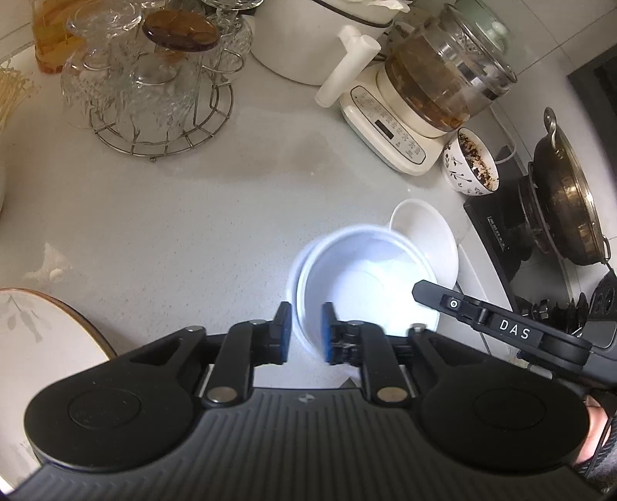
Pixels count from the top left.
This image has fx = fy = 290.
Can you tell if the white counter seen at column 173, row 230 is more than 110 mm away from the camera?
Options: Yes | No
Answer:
Yes
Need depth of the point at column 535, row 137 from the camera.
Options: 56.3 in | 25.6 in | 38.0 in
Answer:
25.6 in
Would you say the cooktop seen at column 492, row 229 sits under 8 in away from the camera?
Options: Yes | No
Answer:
No
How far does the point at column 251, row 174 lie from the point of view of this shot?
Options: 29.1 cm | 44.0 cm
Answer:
29.1 cm
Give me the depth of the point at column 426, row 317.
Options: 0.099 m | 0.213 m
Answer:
0.213 m
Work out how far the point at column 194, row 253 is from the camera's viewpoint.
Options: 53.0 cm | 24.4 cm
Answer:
24.4 cm
